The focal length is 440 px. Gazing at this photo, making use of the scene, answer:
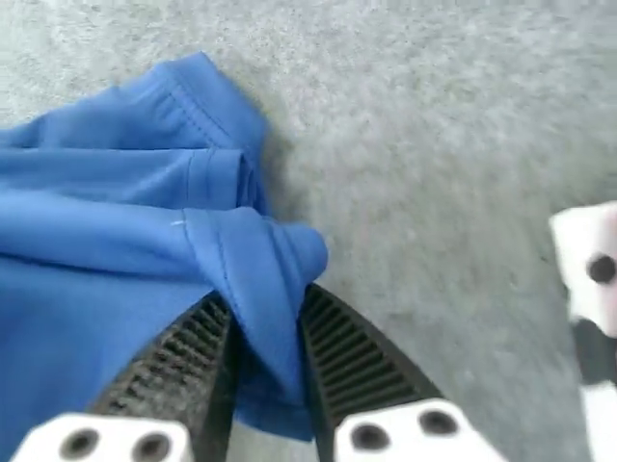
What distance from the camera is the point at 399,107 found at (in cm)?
18.5

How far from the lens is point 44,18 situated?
0.234 meters

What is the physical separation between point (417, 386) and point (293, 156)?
12.5 cm

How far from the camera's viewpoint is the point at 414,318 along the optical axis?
172 millimetres

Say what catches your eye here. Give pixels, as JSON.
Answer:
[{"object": "blue shirt", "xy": [116, 250]}]

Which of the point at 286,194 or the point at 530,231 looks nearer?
the point at 530,231

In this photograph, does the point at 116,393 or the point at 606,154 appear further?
the point at 606,154

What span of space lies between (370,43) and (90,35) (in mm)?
144

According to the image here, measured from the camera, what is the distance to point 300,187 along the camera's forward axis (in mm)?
189

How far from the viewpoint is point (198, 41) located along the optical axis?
21.1cm

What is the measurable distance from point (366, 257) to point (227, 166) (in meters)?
0.067

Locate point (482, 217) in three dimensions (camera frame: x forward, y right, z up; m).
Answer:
(0.171, 0.070, 0.003)

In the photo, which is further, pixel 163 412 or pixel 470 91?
pixel 470 91

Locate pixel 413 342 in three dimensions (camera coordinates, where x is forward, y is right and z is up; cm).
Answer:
(17.0, 4.3, -4.5)

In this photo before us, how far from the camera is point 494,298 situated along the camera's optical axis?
0.166m

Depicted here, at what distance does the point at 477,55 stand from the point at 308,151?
0.260ft

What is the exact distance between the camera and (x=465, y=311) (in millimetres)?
168

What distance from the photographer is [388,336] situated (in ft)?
0.566
